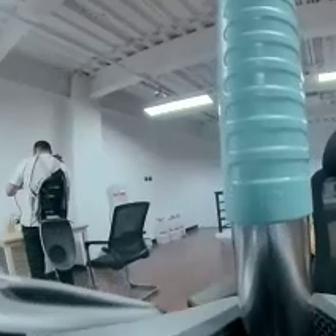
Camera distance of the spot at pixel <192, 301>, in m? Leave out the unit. 0.49
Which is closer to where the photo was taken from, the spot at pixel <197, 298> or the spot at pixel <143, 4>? spot at pixel <197, 298>
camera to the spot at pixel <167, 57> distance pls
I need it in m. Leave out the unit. 3.19
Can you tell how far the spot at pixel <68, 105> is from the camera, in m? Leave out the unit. 4.04
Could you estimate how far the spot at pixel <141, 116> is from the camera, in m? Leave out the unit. 5.42
